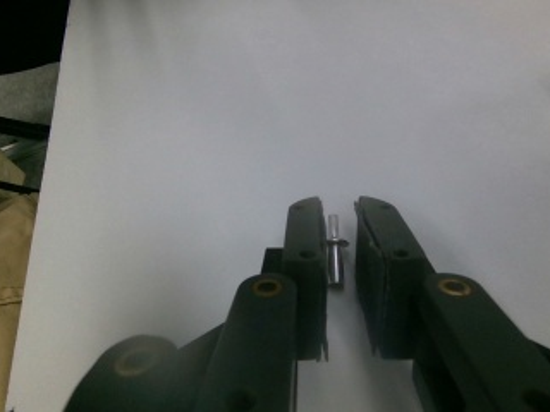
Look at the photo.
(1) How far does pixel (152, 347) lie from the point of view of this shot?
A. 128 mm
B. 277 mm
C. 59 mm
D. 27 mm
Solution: C. 59 mm
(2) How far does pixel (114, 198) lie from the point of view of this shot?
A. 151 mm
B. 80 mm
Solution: A. 151 mm
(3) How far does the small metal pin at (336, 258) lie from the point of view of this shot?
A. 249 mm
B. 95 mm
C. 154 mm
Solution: B. 95 mm
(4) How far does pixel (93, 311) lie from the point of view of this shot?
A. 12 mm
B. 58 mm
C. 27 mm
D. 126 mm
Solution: D. 126 mm
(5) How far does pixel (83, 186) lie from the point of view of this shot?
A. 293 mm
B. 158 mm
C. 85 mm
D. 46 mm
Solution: B. 158 mm
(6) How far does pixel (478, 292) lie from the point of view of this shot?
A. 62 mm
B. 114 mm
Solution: A. 62 mm
